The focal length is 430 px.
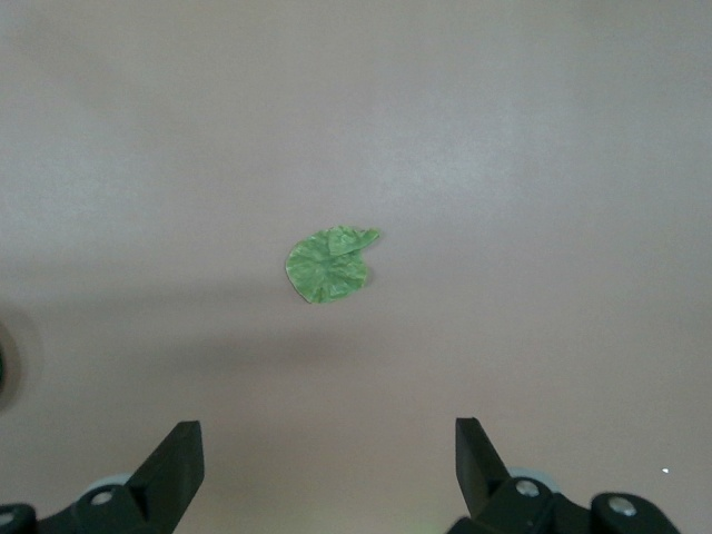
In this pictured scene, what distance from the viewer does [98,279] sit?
0.635 m

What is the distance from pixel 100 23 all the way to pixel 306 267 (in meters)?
0.437

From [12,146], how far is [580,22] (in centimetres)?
80.6

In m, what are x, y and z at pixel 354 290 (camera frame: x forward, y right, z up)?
(0.625, -0.007, -0.032)

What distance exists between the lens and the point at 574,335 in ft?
2.048

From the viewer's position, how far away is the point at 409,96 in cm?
58.6

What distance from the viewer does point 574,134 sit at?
1.922 ft

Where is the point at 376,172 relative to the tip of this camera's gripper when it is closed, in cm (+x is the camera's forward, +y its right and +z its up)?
(43.8, 3.6, 19.3)

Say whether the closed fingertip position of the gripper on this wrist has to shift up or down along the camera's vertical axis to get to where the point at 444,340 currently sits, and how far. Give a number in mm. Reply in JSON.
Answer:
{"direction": "down", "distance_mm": 46}

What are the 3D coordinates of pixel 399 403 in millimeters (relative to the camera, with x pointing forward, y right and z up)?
(647, 62, -202)

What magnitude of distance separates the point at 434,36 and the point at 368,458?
2.028ft

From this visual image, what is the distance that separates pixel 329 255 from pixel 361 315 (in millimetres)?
99

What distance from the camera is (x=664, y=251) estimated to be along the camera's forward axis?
0.603 m

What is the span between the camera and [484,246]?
611 millimetres

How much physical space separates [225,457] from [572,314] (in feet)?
1.863

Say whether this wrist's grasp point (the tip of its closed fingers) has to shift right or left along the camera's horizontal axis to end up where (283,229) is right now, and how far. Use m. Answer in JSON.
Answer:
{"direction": "left", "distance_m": 0.097}

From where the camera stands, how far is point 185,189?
61.3 cm

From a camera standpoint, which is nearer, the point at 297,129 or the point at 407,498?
the point at 297,129

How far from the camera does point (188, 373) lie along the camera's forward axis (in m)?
0.650

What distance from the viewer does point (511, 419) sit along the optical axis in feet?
2.118

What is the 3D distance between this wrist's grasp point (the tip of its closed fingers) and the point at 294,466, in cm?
56.8

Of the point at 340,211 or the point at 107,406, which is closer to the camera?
the point at 340,211

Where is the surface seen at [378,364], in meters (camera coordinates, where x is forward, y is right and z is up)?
(0.639, 0.030, -0.142)

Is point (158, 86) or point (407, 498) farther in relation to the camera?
point (407, 498)

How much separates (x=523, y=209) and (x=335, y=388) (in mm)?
377
